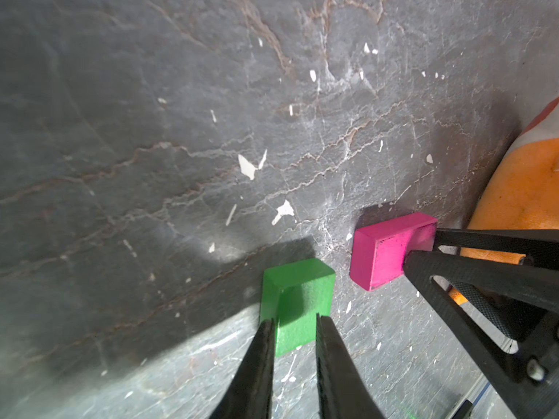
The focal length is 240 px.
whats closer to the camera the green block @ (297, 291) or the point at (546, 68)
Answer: The green block @ (297, 291)
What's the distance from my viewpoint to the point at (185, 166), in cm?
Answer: 7.6 centimetres
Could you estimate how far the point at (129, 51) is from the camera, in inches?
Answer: 2.4 inches
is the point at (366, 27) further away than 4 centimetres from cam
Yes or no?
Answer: Yes
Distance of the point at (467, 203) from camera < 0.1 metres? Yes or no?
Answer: No
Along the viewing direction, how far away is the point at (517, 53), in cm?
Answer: 17.0 centimetres
